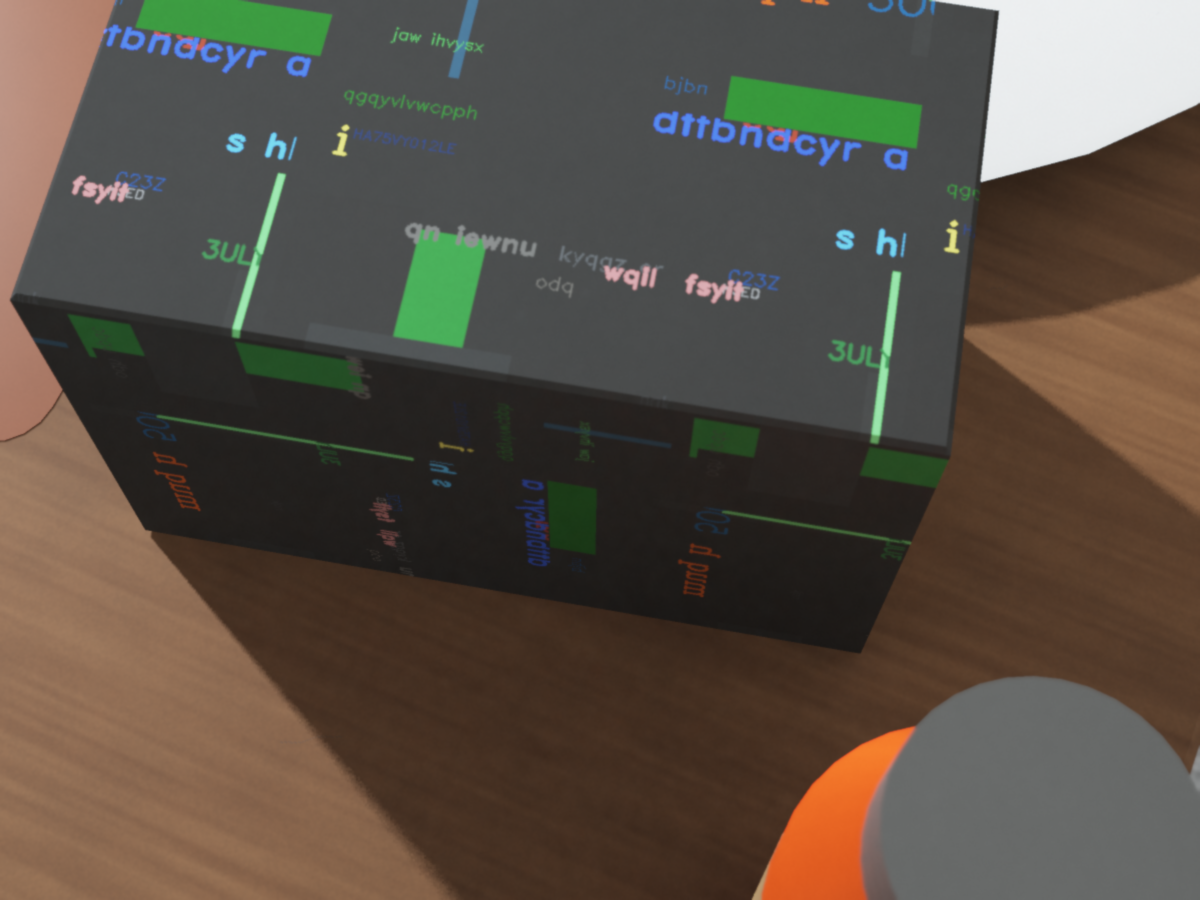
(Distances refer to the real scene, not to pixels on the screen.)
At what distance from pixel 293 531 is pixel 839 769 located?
12.5cm

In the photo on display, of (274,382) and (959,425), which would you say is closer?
(274,382)

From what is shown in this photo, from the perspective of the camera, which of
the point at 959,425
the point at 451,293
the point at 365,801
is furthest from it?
the point at 959,425

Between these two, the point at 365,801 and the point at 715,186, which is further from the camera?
the point at 365,801

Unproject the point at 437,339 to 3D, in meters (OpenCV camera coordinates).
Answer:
(-0.021, -0.014, 0.236)

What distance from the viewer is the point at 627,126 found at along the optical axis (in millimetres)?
250

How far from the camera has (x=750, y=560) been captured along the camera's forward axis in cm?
27.6

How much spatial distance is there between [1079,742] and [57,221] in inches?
5.85

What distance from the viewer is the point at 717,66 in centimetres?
25.4

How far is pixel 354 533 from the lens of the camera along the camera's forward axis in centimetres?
29.6

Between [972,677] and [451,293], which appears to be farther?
[972,677]

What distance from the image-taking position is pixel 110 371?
0.25 meters

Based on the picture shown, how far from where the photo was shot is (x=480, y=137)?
0.816ft

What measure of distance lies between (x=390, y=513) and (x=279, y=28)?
76 millimetres

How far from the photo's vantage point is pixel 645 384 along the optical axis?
0.23 meters

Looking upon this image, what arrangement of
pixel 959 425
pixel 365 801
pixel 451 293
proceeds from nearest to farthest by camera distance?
pixel 451 293 → pixel 365 801 → pixel 959 425

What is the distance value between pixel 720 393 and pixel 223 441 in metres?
0.08

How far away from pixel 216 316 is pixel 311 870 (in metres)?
0.10

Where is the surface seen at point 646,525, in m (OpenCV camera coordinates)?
(0.007, 0.011, 0.271)

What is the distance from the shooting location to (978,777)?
0.17m

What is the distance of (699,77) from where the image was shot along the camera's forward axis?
0.25 meters

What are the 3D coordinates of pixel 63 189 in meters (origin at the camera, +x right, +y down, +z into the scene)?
(-0.072, -0.035, 0.245)
